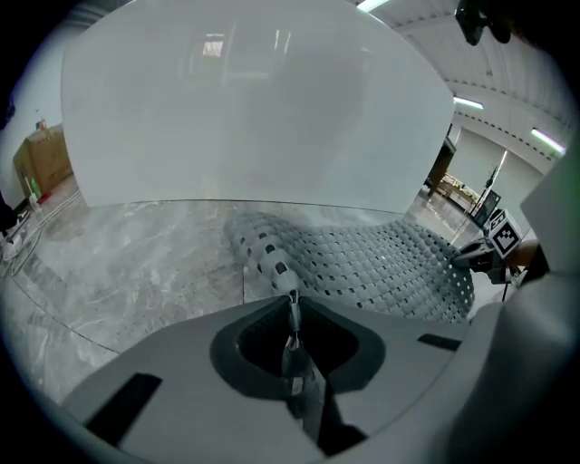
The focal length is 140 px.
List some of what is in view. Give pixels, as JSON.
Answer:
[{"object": "mat", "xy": [362, 264]}]

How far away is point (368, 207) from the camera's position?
472 mm

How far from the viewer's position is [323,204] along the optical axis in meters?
0.42

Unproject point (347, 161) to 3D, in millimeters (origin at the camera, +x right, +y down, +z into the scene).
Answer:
(157, -195, 352)

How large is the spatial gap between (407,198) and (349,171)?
1.176 ft

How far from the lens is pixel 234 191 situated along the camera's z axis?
0.34 meters

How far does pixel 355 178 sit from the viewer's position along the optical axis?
39.1 centimetres

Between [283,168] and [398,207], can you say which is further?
[398,207]

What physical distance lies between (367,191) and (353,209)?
7.9 centimetres

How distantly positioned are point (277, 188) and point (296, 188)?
0.175ft

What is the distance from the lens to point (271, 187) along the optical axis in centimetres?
35.8

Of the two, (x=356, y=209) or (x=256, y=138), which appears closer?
(x=256, y=138)

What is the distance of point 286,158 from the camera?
1.044 ft

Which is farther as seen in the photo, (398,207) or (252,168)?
(398,207)

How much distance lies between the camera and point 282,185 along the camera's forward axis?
36.1 cm

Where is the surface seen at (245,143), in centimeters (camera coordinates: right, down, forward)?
(-10.8, -20.0, 27.7)

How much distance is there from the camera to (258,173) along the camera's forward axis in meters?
0.33

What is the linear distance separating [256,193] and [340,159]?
25.1cm
